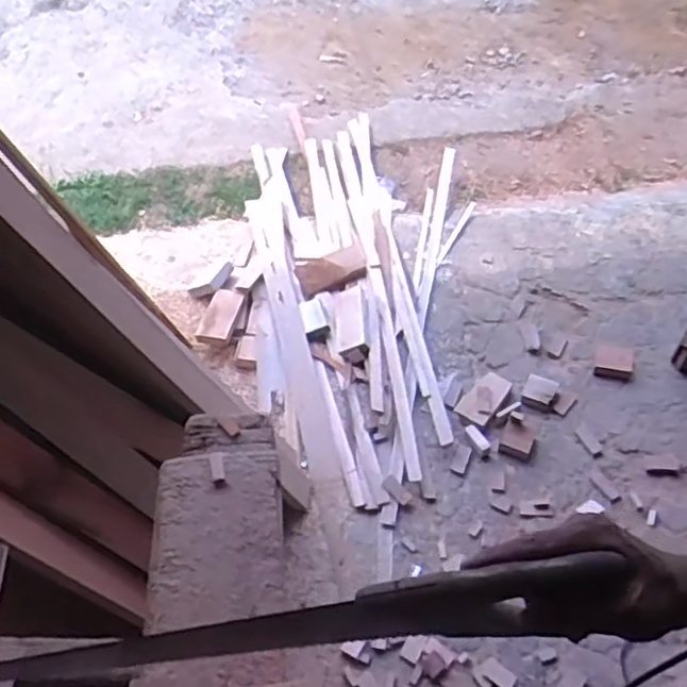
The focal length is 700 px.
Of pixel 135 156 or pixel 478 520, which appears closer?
pixel 478 520

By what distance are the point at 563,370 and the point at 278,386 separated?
2.311 feet

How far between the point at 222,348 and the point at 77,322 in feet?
2.241

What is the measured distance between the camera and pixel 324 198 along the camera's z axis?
6.954 feet

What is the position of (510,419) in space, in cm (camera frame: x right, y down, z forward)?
(38.3, 17.4, 160.7)

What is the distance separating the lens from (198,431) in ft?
2.895

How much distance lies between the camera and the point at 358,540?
1463mm

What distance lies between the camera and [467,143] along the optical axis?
242.9cm

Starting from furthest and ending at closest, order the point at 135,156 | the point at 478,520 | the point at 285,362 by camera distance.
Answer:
the point at 135,156 → the point at 285,362 → the point at 478,520

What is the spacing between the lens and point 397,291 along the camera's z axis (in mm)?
1865

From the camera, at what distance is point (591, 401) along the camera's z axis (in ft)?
5.533

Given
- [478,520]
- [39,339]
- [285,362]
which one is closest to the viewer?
[39,339]

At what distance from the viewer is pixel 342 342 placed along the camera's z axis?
68.64 inches

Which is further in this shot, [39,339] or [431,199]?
[431,199]

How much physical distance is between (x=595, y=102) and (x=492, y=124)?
0.460m

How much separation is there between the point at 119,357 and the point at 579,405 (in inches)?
42.43

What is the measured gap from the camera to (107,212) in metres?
2.211

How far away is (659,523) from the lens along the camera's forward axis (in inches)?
57.88

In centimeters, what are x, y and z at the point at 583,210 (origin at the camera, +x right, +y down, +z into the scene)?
(71.0, -39.5, 208.1)

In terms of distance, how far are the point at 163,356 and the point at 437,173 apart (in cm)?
145.8

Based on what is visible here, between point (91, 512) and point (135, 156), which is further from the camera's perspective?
point (135, 156)

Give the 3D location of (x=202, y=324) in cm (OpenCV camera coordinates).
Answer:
(-35.3, -4.7, 175.9)

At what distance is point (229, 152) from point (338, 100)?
1.718 ft
